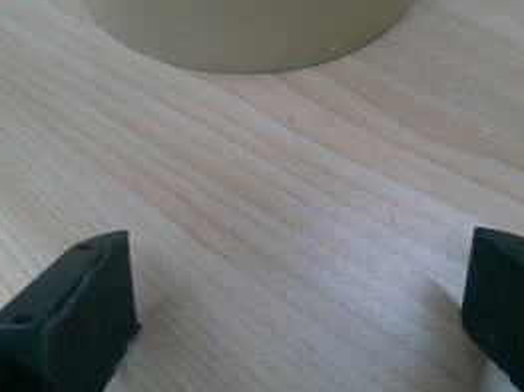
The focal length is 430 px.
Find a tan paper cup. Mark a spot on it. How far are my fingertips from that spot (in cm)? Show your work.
Where the fingertips would meet: at (296, 247), depth ≈ 11.2 cm
Tan paper cup: at (218, 28), depth ≈ 12.9 cm
Ahead = object depth − fingertip depth = 12.9 − 11.2 = 1.7 cm
Right of the fingertips ≈ -2.2 cm
Down from the fingertips ≈ -6.4 cm
Total distance = √(ahead² + right² + down²) = √(1.7² + (-2.2)² + (-6.4)²) = 7.0 cm
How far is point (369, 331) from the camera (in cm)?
10.1
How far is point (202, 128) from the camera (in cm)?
13.1
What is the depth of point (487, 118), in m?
0.132
